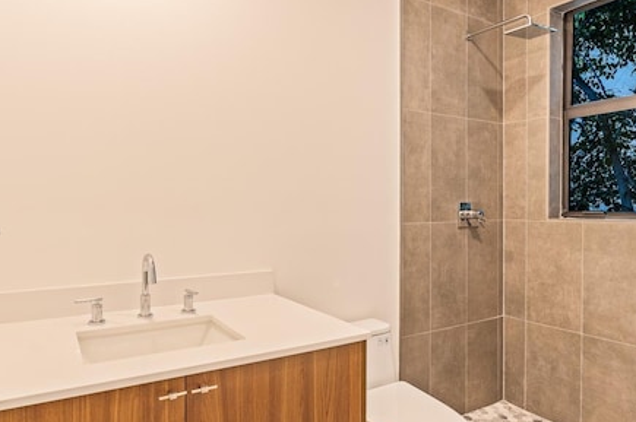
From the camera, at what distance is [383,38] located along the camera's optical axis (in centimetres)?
219

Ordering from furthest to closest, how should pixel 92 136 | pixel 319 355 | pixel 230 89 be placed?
pixel 230 89
pixel 92 136
pixel 319 355

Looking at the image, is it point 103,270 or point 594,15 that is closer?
point 103,270

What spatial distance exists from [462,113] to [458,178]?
340 millimetres

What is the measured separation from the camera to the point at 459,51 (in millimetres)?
2460

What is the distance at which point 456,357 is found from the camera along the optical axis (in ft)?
7.91

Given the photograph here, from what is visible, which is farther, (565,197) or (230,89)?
(565,197)

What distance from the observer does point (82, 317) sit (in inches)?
55.6

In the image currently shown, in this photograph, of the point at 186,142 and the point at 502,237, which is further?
the point at 502,237

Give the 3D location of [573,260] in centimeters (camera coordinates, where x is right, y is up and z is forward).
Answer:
(125, -25, 236)

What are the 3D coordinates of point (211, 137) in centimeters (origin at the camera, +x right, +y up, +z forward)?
(-40, 27, 171)

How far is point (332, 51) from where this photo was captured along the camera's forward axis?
2.03 metres

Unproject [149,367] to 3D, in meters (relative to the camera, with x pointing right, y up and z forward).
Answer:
(-0.39, -0.36, 1.02)

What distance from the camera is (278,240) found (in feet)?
6.11

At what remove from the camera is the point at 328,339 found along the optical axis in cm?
127

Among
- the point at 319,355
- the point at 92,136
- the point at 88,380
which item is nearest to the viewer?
the point at 88,380

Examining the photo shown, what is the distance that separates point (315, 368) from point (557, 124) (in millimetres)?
1962

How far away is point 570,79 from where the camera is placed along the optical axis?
252 centimetres

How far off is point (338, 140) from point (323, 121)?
0.35ft

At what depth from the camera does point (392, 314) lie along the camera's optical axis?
219cm

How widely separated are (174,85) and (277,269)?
803 mm

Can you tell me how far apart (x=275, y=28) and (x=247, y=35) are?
0.13m

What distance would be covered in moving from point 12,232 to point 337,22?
152 centimetres
